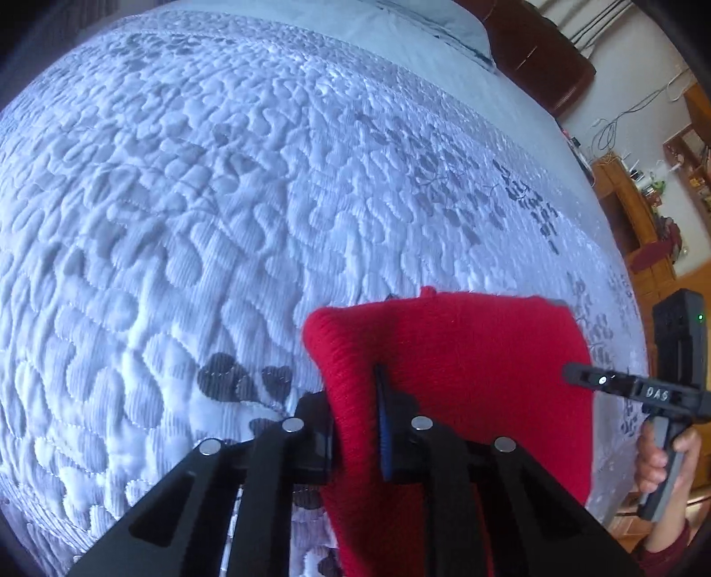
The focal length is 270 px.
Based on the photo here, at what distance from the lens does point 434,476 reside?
56 mm

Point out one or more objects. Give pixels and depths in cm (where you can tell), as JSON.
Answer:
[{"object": "white quilted bedspread", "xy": [222, 200], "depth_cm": 13.5}, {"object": "dark headboard", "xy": [542, 58]}, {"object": "red knitted garment", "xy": [467, 369], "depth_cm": 14.1}]

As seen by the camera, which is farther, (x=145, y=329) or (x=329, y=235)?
(x=329, y=235)

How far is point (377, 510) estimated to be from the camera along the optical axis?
3.24 inches

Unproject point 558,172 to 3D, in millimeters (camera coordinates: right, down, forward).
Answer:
(562, -357, 534)

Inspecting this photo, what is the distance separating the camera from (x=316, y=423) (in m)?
0.08

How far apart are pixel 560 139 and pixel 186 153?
4.777 ft

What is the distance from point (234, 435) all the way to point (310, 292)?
0.263 ft

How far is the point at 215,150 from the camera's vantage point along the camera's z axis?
144mm

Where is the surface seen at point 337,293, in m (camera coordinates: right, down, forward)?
(-0.009, -0.004, 0.149)

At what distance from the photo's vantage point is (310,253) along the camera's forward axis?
15.2 cm

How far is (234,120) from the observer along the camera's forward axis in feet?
0.52

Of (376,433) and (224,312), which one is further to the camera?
(224,312)

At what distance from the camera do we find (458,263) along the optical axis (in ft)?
0.68

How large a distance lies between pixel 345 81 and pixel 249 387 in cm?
33.6

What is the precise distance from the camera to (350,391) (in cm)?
9.7

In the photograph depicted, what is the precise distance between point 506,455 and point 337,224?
0.15 m

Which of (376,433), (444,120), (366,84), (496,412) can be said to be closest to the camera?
(376,433)
